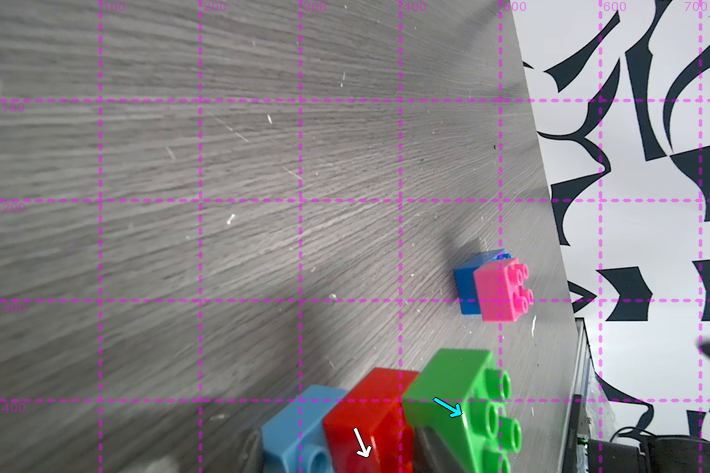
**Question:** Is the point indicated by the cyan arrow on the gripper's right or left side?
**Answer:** Right, no doubt.

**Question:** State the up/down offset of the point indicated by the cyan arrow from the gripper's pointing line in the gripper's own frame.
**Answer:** It's 1.9 centimeters up.

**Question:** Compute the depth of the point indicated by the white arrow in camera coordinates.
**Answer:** Its depth is about 8.3 centimeters.

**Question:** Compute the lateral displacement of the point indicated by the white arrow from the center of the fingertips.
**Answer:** I'd say 0.9 centimeters right.

